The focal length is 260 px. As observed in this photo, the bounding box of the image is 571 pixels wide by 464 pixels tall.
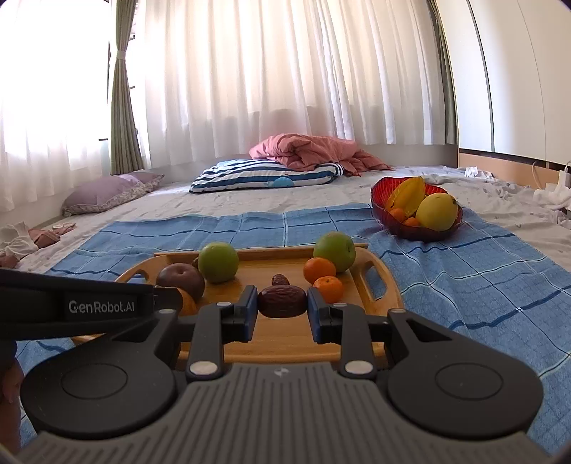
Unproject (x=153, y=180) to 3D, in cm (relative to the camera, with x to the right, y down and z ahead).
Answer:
(-84.3, -30.7, 158.5)

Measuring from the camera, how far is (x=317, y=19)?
4.558 ft

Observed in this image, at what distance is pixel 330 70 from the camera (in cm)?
149.6

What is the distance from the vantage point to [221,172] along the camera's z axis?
128.0 cm

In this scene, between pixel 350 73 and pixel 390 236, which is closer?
pixel 390 236

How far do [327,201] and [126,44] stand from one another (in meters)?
1.808

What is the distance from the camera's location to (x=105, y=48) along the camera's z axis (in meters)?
1.382

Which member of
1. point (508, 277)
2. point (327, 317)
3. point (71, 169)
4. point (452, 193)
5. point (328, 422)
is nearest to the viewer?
point (328, 422)

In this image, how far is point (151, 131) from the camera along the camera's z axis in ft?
5.347

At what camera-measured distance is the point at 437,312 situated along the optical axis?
256 mm

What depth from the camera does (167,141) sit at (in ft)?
5.471

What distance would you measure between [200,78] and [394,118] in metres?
1.333

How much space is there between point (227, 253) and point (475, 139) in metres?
1.578

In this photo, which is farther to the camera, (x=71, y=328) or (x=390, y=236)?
(x=390, y=236)

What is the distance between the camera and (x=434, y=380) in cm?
4.7

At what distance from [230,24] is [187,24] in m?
0.318

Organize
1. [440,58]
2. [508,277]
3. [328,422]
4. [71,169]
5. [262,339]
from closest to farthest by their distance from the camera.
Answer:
[328,422], [262,339], [508,277], [71,169], [440,58]

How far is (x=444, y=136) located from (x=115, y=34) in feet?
8.105

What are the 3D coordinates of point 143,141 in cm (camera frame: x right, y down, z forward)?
(-98.3, -61.3, 163.7)

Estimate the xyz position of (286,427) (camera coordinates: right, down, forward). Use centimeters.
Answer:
(0.1, 3.7, 3.9)

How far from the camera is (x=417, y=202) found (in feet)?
1.677

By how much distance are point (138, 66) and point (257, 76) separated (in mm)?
895

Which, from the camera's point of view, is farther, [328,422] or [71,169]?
[71,169]
